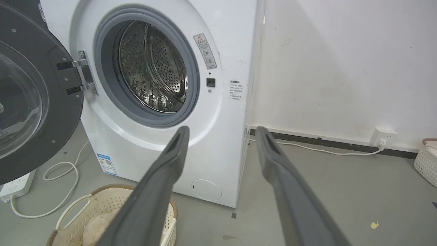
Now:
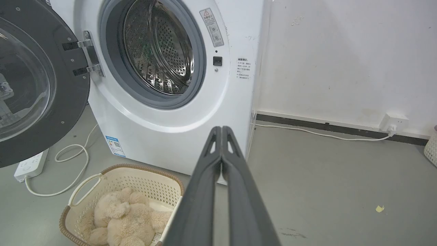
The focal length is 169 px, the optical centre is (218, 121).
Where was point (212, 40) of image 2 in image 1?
[205, 62]
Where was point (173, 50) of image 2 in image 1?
[168, 68]
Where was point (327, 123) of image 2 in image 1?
[319, 138]
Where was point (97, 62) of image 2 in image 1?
[91, 81]
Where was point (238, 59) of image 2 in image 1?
[230, 81]
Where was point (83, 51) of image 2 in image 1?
[78, 70]
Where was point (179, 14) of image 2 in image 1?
[174, 38]
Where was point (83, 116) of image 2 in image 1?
[75, 134]
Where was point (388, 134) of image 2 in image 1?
[378, 148]
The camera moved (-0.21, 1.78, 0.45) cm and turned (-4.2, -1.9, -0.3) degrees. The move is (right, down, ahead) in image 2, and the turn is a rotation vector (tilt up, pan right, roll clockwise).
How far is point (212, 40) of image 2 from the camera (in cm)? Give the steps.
In image 1: (205, 62)
Lens distortion: small
Corrected for the turn = (205, 62) rotated by (4.2, 1.9, 0.3) degrees = (211, 48)
Shift in y = 48 − 40 = 8 px, too small to triangulate
Depth ≈ 39.2 cm
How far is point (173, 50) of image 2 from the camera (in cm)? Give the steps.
In image 1: (168, 68)
Lens distortion: small
Corrected for the turn = (168, 68) rotated by (4.2, 1.9, 0.3) degrees = (173, 54)
Shift in y = 54 − 50 = 4 px, too small to triangulate
Depth ≈ 74.6 cm
